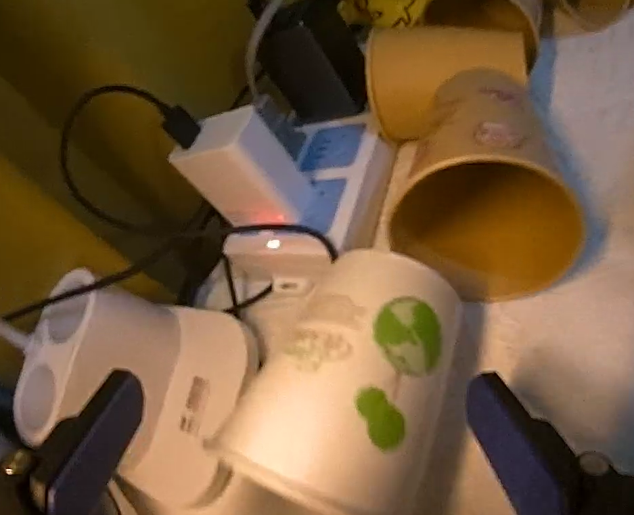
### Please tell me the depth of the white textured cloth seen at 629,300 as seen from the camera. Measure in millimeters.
Approximately 128 millimetres

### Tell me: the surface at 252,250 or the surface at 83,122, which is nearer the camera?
The surface at 83,122

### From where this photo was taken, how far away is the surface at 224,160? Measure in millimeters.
Approximately 170 millimetres

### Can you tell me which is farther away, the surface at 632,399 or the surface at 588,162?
The surface at 588,162

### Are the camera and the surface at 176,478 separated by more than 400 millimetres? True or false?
False

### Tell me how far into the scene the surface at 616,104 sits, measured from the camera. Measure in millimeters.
Approximately 173 millimetres

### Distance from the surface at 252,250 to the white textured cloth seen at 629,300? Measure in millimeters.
Approximately 175 millimetres

